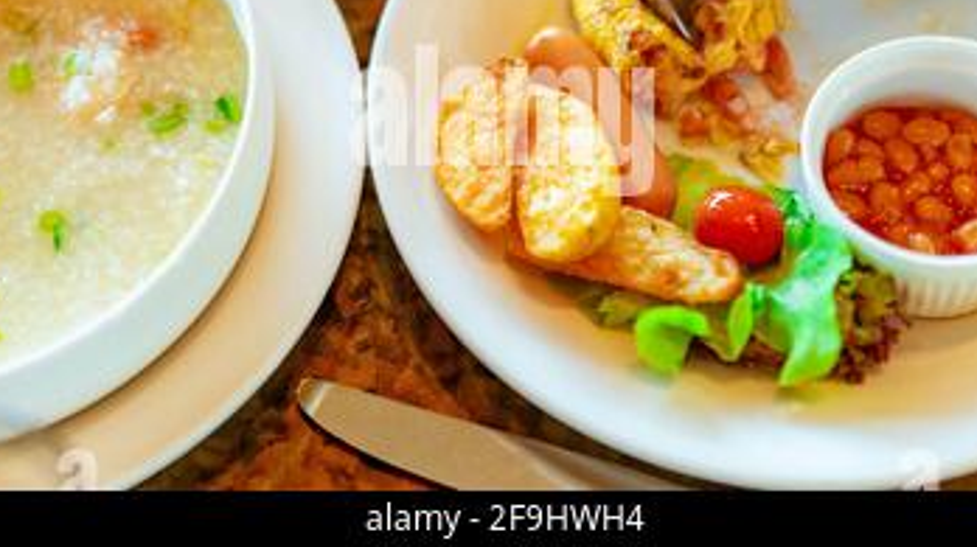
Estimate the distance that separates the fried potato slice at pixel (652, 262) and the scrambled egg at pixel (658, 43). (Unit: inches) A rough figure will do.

3in

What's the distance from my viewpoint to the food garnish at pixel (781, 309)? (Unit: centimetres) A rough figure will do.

59cm

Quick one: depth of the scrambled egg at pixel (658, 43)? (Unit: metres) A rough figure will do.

0.65m

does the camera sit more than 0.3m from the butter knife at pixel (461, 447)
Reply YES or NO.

YES

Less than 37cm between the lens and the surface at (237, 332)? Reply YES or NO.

NO

